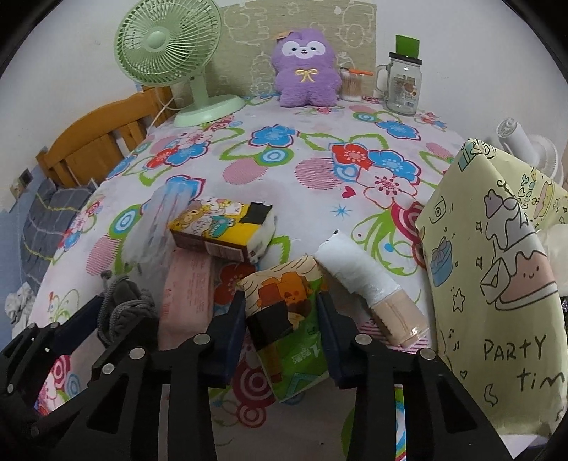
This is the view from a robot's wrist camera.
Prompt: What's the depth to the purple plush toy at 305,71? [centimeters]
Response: 33.4 cm

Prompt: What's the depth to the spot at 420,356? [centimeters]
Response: 6.2 cm

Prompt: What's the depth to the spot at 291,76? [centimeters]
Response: 34.3 cm

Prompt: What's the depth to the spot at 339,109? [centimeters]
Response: 37.2 cm

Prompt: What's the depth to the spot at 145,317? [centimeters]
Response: 11.5 cm

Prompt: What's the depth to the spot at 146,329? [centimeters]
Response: 11.3 cm

